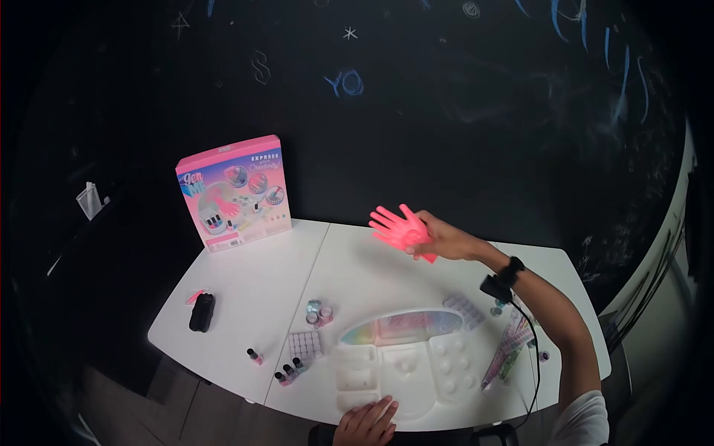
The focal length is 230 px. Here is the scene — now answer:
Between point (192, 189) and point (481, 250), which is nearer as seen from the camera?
point (481, 250)

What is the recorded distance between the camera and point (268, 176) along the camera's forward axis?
0.60 meters

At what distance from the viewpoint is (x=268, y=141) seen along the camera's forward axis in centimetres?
55.5

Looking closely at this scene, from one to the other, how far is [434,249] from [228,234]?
581mm

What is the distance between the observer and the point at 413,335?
1.381 ft

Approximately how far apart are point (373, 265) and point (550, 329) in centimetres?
46.9

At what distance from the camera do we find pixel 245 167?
553 mm

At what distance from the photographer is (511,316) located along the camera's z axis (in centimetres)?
46.9

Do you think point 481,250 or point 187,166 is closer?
point 481,250

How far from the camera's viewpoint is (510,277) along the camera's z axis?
0.36m

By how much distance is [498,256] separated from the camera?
1.127ft

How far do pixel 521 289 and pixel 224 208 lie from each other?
2.380 feet

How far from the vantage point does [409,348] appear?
404 mm

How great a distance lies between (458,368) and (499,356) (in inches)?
5.39

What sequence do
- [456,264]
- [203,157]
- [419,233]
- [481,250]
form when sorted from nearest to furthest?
[481,250]
[419,233]
[203,157]
[456,264]

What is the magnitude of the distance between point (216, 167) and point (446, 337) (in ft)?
2.24

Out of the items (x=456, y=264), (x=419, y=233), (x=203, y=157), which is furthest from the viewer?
(x=456, y=264)

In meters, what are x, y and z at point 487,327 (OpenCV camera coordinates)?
(0.324, 0.252, 0.449)

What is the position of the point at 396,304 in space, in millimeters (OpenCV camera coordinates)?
(102, 193, 523)

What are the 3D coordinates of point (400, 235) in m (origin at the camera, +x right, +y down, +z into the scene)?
(0.094, 0.022, 0.463)

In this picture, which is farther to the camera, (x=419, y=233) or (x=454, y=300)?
(x=454, y=300)

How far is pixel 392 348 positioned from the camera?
1.328 feet

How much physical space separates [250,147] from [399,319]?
55.7 cm
